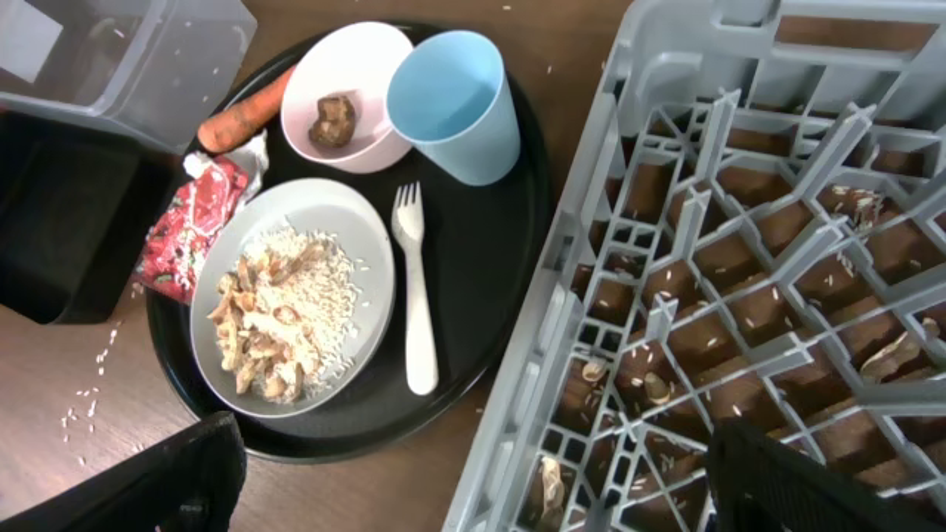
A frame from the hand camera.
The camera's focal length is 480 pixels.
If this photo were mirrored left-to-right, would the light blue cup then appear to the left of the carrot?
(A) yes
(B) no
A
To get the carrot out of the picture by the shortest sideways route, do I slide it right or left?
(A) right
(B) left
B
